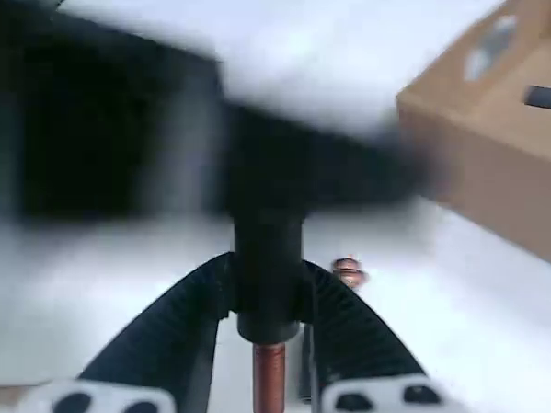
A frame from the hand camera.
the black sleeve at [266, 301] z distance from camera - 12.8 cm
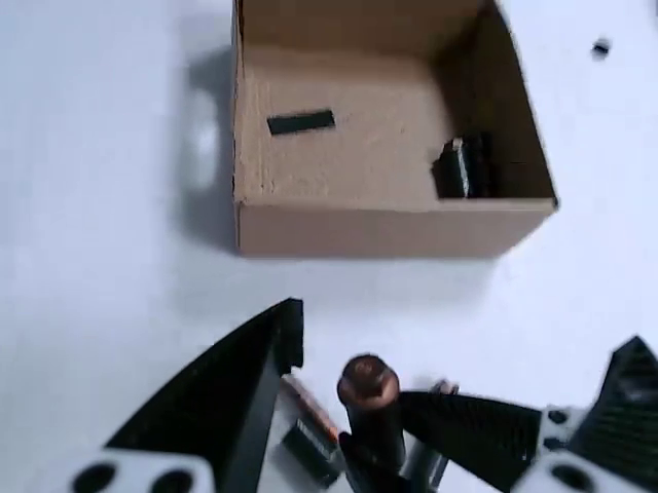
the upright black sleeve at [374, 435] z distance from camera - 15.6 cm
